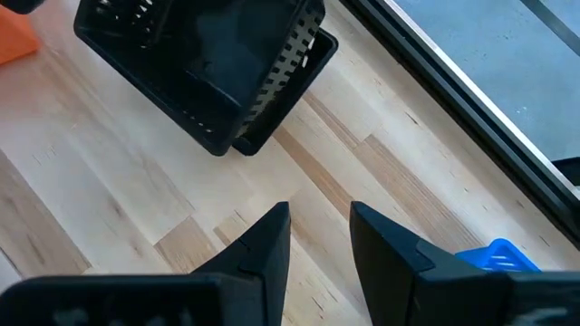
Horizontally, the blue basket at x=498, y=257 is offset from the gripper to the right.
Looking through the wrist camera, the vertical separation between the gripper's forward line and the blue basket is 8.0 cm down.
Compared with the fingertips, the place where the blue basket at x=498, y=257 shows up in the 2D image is lower.
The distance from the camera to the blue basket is 20.8 cm.
